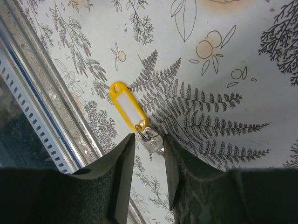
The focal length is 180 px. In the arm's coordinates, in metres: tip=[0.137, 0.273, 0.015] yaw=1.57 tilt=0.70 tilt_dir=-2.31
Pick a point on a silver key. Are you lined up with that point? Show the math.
Silver key: at (152, 142)
Where the gripper would land, going straight down: (154, 133)
Offset right in the picture: about -0.002 m
Offset up in the picture: about -0.010 m
Picture right, in the arm's axes = (cos(yaw), sin(yaw)) = (cos(1.57), sin(1.57)) = (0.001, 1.000)
Picture up, in the arm's axes = (-sin(yaw), cos(yaw)) = (-1.000, 0.001)
Move = offset right * picture right + offset up * picture up = -0.002 * (0.001, 1.000) + (-0.010) * (-1.000, 0.001) = (0.010, -0.002) m
Goal = tip + move = (0.137, 0.273) + (0.010, -0.002) = (0.147, 0.271) m
Distance to move = sqrt(0.010^2 + (-0.002)^2) = 0.010 m
Lined up (within 0.02 m)? 0.010 < 0.02, so yes
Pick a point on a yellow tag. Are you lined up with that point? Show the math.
Yellow tag: at (125, 103)
Where the gripper would land, going straight down: (154, 133)
Offset right in the picture: about -0.030 m
Offset up in the picture: about 0.021 m
Picture right, in the arm's axes = (cos(yaw), sin(yaw)) = (cos(1.57), sin(1.57)) = (0.001, 1.000)
Picture up, in the arm's axes = (-sin(yaw), cos(yaw)) = (-1.000, 0.001)
Move = offset right * picture right + offset up * picture up = -0.030 * (0.001, 1.000) + 0.021 * (-1.000, 0.001) = (-0.021, -0.030) m
Goal = tip + move = (0.137, 0.273) + (-0.021, -0.030) = (0.116, 0.243) m
Distance to move = sqrt((-0.021)^2 + (-0.030)^2) = 0.037 m
Lined up (within 0.02 m)? 0.037 >= 0.02, so no
